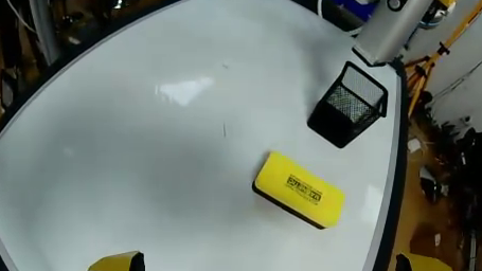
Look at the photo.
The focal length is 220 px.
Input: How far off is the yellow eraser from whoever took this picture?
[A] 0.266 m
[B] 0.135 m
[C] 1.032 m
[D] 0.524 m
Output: A
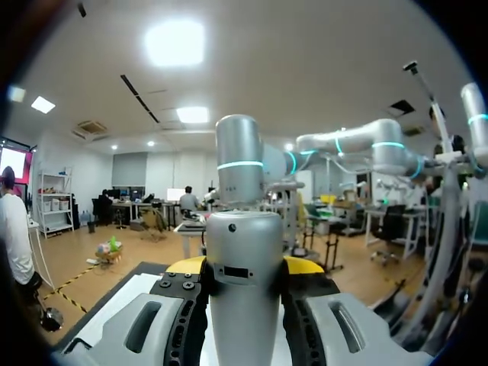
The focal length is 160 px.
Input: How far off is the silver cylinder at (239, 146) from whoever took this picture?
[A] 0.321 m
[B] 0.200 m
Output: A
